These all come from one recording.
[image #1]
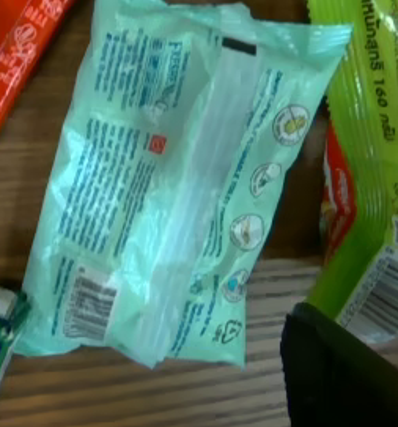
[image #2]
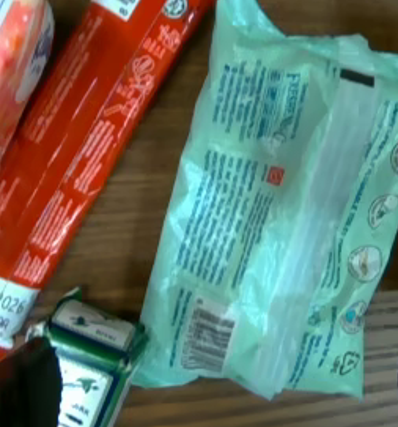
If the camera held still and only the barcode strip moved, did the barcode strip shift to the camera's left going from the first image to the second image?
no

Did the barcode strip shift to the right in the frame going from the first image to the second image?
yes

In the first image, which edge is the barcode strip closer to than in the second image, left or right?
left

